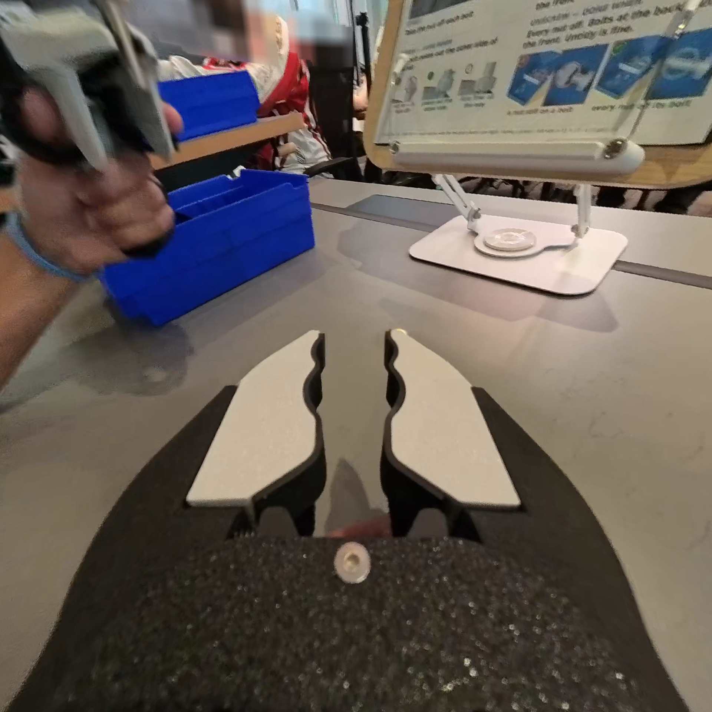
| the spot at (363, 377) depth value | 27 centimetres. |
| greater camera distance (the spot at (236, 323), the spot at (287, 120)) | The spot at (287, 120). |
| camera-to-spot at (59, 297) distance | 26 centimetres. |
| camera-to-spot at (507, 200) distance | 52 centimetres. |
